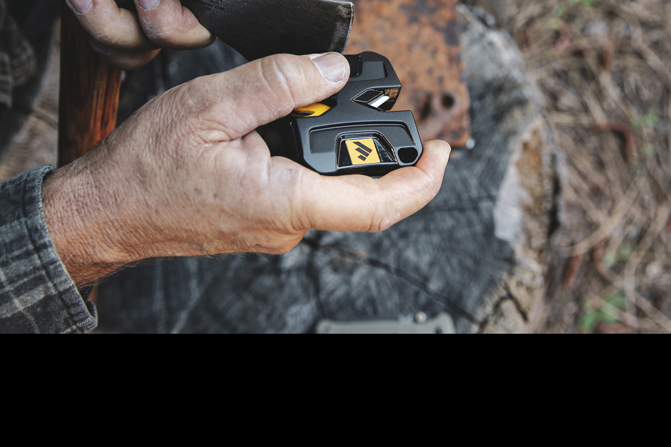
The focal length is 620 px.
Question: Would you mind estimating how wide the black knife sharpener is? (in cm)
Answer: 4.9 cm.

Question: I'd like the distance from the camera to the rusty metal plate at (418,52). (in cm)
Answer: 37.0 cm.

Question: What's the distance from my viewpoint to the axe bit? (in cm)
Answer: 25.7 cm.

